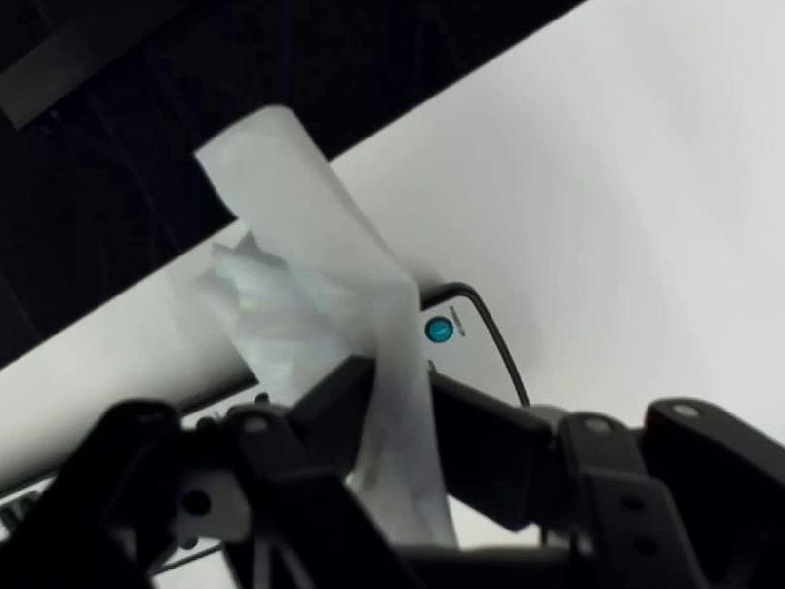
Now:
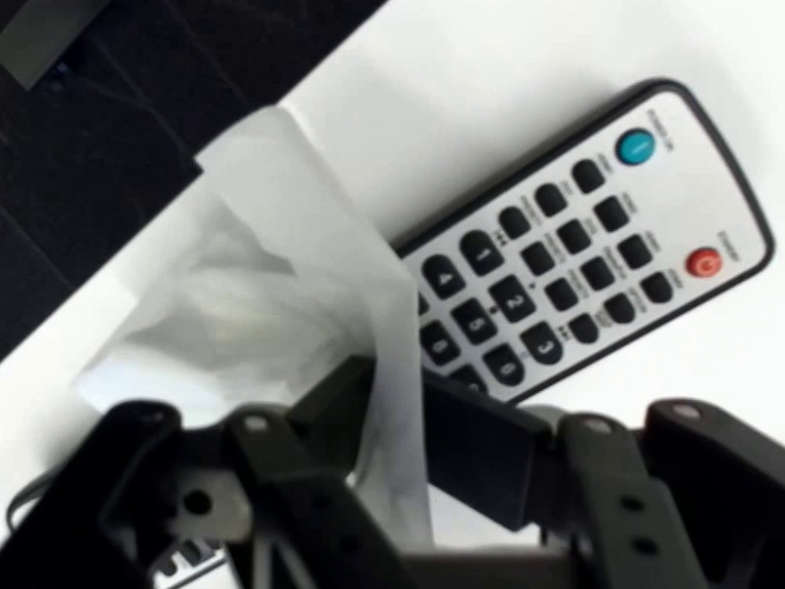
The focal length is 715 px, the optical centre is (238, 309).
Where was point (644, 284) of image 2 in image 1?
hidden
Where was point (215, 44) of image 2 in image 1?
[199, 118]
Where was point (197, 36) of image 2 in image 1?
[183, 108]
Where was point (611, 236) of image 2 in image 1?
hidden
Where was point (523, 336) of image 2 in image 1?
hidden
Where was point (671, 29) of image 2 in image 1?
[477, 250]
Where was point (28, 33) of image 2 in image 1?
[28, 78]
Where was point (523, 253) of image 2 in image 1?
hidden
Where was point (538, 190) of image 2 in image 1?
hidden
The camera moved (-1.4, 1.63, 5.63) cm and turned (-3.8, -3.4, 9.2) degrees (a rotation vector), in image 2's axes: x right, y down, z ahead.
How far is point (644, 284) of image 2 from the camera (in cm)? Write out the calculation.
In image 1: hidden, so can't triangulate
Depth by eye ≈ 16.4 cm
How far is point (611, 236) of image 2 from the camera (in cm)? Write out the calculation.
In image 1: hidden, so can't triangulate
Depth by eye ≈ 16.2 cm
